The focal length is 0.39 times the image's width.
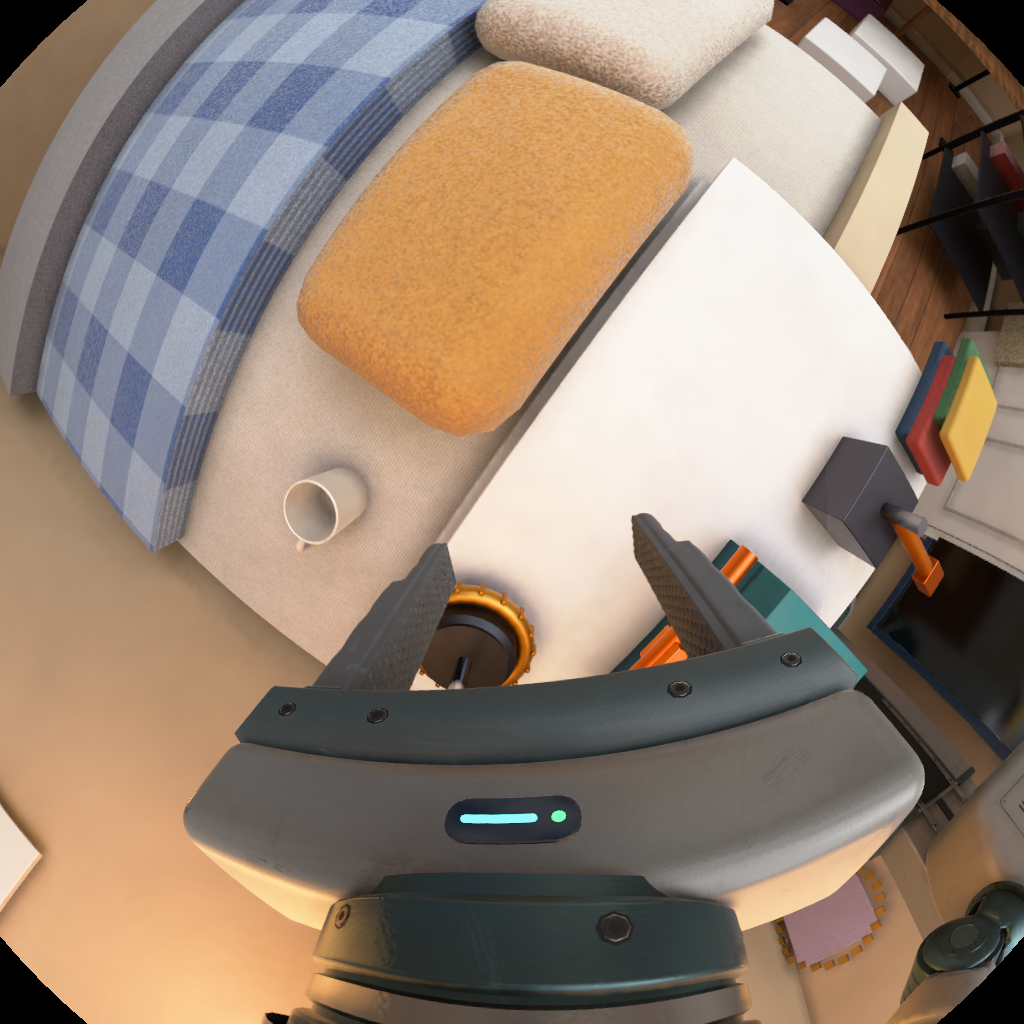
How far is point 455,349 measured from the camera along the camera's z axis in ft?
0.958

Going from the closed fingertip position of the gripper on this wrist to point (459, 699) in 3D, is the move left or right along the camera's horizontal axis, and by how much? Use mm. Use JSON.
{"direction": "left", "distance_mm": 26}

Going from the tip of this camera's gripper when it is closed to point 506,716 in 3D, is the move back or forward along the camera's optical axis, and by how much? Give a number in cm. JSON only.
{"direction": "back", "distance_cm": 14.0}

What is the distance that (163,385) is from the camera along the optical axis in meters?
0.390

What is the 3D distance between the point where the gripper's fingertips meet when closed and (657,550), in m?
0.070

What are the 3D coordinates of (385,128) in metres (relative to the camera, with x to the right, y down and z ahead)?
(-0.170, -0.514, 0.342)

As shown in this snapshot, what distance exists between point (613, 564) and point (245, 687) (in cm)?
58.3

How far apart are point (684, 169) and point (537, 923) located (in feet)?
1.482

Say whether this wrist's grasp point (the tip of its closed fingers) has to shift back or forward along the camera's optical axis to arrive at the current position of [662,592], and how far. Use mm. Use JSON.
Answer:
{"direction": "back", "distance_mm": 58}

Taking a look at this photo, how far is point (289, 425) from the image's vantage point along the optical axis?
1.567 feet

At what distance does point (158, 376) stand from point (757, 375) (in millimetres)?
759

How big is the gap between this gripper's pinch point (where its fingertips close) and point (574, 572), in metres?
0.226

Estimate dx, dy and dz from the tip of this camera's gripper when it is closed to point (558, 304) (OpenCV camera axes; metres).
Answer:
(0.022, -0.187, 0.085)

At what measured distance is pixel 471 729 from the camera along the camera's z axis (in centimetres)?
6.4

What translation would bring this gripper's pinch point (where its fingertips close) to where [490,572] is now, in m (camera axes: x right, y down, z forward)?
(-0.038, 0.045, 0.221)

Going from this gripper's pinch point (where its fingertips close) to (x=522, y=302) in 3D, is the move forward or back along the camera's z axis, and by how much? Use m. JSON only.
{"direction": "forward", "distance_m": 0.074}

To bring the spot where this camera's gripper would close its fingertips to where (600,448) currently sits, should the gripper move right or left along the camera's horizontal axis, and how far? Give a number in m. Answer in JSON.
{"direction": "right", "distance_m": 0.072}

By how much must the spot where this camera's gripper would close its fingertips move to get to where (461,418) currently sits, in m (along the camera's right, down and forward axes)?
(-0.057, -0.098, 0.118)

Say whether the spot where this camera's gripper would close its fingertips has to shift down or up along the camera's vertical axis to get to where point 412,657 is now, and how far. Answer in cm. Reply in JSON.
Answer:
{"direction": "down", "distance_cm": 3.3}

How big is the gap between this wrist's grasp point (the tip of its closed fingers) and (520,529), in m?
0.206
